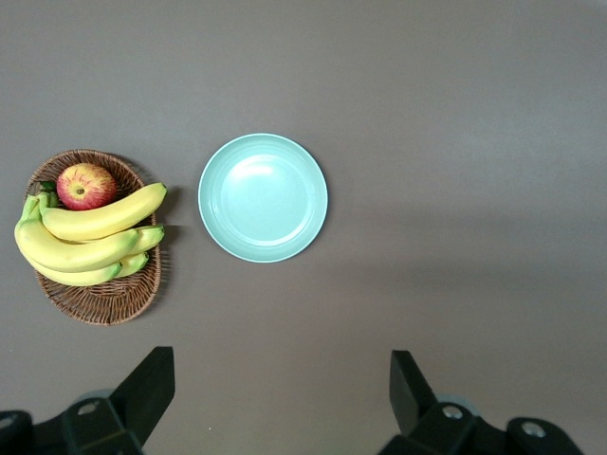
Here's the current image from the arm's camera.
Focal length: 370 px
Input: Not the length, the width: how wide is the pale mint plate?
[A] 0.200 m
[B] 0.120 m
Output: A
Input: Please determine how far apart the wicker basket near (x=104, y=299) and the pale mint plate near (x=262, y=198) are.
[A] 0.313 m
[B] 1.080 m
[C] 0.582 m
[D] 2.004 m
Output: A
